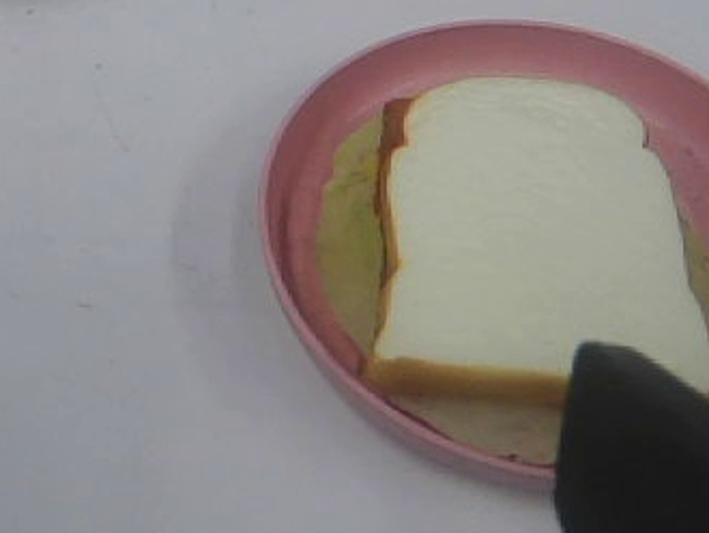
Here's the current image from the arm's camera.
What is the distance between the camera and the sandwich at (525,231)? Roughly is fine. about 381 millimetres
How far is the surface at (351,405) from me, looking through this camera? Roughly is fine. about 388 millimetres
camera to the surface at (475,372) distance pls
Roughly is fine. about 356 millimetres
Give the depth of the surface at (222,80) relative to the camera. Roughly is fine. about 481 millimetres
